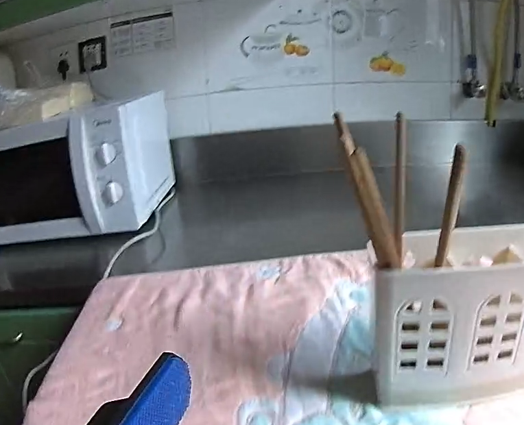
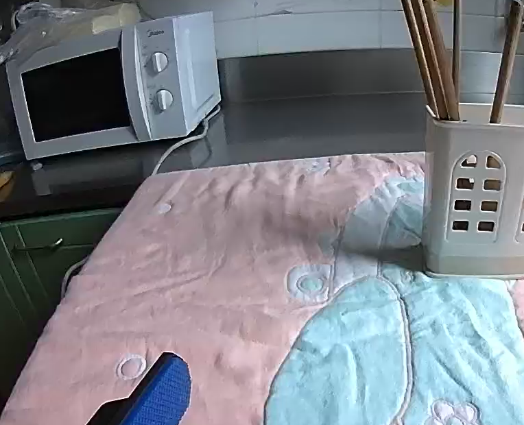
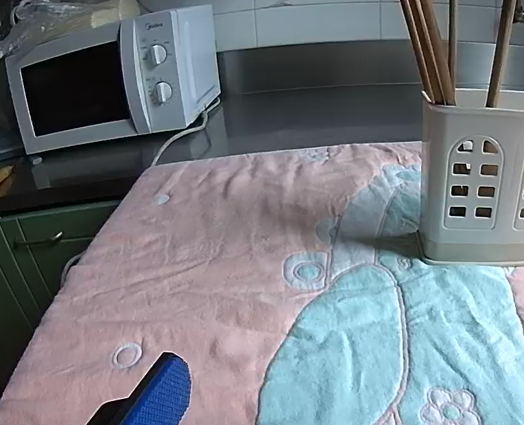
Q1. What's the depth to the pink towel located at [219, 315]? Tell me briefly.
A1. I'd say 13.1 in.

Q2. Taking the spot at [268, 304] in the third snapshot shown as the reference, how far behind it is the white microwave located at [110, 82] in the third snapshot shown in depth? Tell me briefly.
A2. By about 18.4 in.

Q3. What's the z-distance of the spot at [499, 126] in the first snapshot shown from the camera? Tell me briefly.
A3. That's 41.9 in.

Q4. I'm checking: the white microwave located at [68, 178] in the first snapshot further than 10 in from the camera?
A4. Yep

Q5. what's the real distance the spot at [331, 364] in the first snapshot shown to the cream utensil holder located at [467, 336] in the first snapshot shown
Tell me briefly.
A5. About 6.0 in apart.

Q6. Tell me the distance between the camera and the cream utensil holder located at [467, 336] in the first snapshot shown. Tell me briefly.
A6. Somewhere near 11.4 in.

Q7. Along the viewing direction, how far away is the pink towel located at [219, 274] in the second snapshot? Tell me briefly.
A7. Roughly 15.7 in from the viewpoint.

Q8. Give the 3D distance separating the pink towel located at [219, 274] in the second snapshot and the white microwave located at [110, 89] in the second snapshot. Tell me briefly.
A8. Straight line: 22.8 in.

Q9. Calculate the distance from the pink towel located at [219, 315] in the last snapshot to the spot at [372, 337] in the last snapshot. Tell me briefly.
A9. Roughly 4.8 in.

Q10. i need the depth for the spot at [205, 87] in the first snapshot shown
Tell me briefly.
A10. Roughly 42.3 in.

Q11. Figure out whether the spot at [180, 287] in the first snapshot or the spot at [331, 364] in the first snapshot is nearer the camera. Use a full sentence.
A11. The closer one is the spot at [331, 364] in the first snapshot.

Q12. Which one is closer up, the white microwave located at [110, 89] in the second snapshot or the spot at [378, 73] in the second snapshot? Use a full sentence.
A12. The closer one is the white microwave located at [110, 89] in the second snapshot.

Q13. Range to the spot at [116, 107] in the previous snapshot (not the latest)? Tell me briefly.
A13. Estimated at 32.4 in.

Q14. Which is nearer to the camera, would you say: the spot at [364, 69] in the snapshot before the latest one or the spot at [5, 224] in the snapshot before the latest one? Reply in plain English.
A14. The spot at [5, 224] in the snapshot before the latest one, I think.

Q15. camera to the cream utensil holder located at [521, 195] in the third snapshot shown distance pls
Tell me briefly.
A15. 11.6 in or so.

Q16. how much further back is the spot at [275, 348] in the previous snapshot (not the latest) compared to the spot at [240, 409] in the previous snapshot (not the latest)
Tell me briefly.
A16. 1.7 in behind.

